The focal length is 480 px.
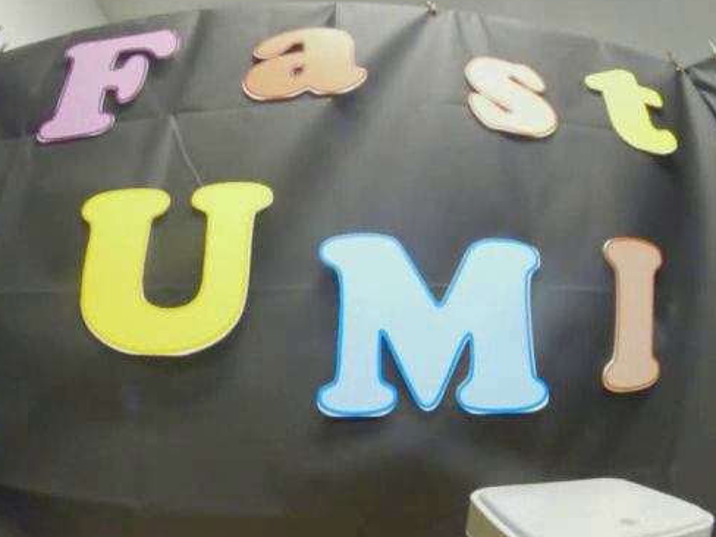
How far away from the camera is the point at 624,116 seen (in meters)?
0.606

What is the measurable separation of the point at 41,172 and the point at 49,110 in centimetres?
12.4

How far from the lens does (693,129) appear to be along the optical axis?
0.613m

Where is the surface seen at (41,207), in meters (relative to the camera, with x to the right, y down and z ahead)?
(-0.403, -0.111, 0.510)

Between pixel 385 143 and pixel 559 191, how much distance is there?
0.228 m

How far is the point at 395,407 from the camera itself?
1.542ft

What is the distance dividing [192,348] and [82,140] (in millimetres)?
366

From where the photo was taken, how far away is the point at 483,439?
1.536ft

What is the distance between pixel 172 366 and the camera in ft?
1.540

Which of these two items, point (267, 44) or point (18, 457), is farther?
point (267, 44)

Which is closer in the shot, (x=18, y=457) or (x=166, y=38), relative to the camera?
(x=18, y=457)

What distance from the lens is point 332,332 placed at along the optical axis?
0.494m

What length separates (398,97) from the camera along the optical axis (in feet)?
1.893

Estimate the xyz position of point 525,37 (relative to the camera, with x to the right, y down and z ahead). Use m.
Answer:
(0.267, -0.434, 0.640)

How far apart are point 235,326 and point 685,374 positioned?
59.0 centimetres

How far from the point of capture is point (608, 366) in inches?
19.23

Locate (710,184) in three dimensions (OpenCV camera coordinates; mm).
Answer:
(566, -189, 597)

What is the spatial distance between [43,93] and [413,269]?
0.622m

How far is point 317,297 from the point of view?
19.75 inches

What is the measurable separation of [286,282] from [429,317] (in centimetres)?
15.8
